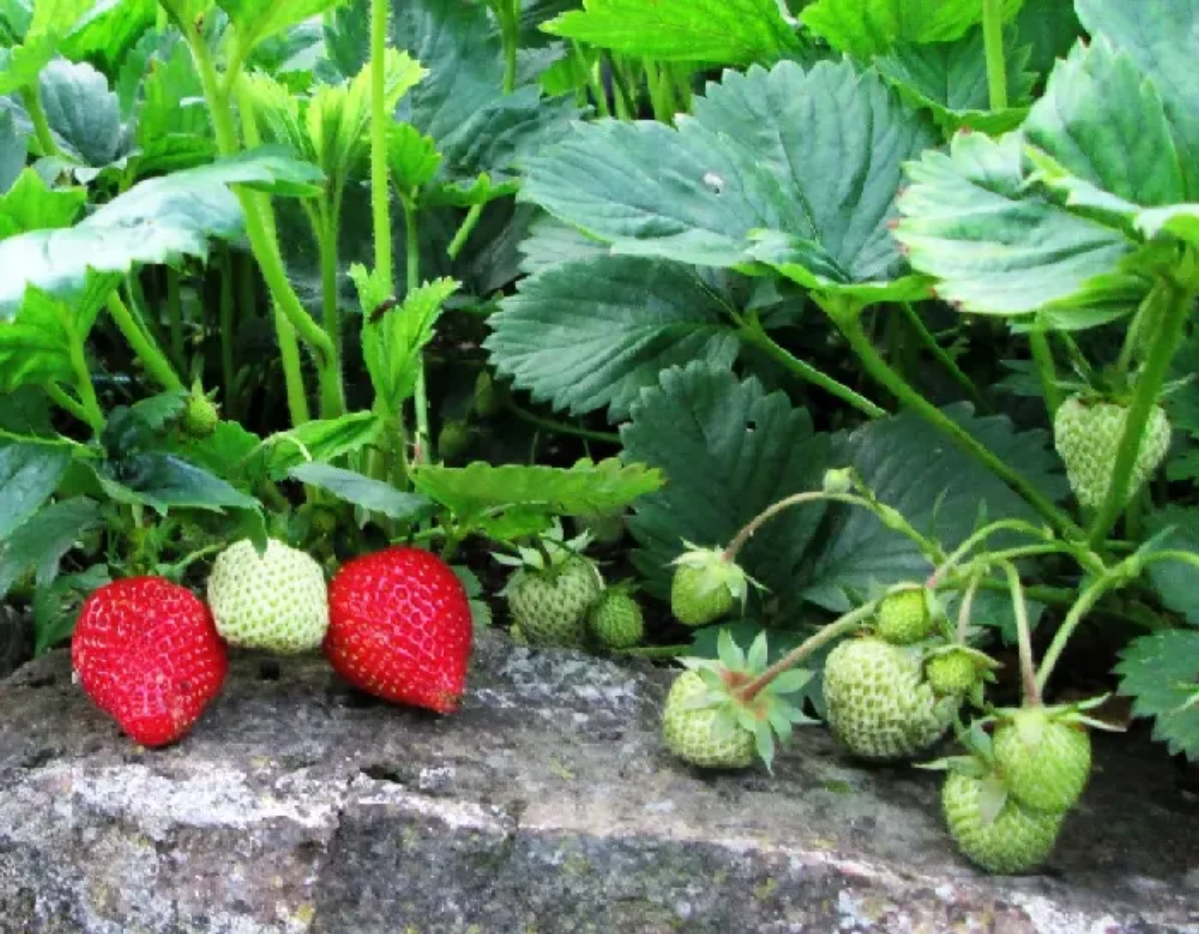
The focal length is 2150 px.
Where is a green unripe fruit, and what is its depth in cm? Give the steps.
Location: (999, 833)
Edges: (941, 797), (1049, 856)
Apparent size = sqrt((1049 - 941)^2 + (856 - 797)^2) = 123 px
True size: about 2.5 cm
Distance from the camera = focal length * true size / apparent size = 2150 * 2.5 / 123 = 43.7 cm
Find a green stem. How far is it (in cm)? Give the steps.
Location: (264, 232)
Edges: (189, 29), (336, 413)
Apparent size = sqrt((336 - 189)^2 + (413 - 29)^2) = 411 px
True size: about 9.8 cm
Distance from the camera = focal length * true size / apparent size = 2150 * 9.8 / 411 = 51.3 cm
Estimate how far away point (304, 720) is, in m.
0.487
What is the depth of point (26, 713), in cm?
49.6
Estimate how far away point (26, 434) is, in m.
0.480
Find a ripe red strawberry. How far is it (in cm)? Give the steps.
Location: (148, 657)
Edges: (113, 581), (184, 734)
Apparent size = sqrt((184 - 113)^2 + (734 - 581)^2) = 169 px
True size: about 3.7 cm
Distance from the camera = focal length * true size / apparent size = 2150 * 3.7 / 169 = 47.1 cm
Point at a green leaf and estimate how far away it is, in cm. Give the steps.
Location: (747, 175)
Edges: (521, 196), (932, 144)
Apparent size = sqrt((932 - 521)^2 + (196 - 144)^2) = 414 px
True size: about 9.9 cm
Distance from the camera = focal length * true size / apparent size = 2150 * 9.9 / 414 = 51.4 cm
